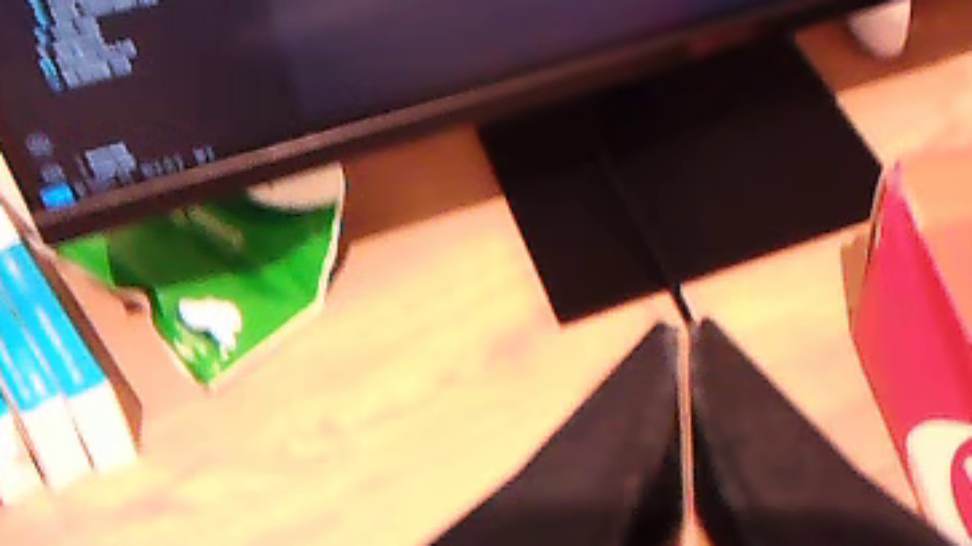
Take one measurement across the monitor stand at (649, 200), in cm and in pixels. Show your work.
Real size ≈ 18.2 cm
Opposite edges: (527, 238), (856, 136)
Apparent size = √((856 - 527)² + (238 - 136)²) = 344 px
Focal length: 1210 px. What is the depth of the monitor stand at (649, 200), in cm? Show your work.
Distance from the camera = focal length · real size / apparent size = 1210 · 18.2 / 344 = 64.0 cm
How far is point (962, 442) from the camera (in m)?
0.449
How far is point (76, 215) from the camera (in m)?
0.455
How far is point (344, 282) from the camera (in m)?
0.582
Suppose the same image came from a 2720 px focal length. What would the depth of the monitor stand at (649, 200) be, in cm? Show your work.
Distance from the camera = focal length · real size / apparent size = 2720 · 18.2 / 344 = 143.9 cm
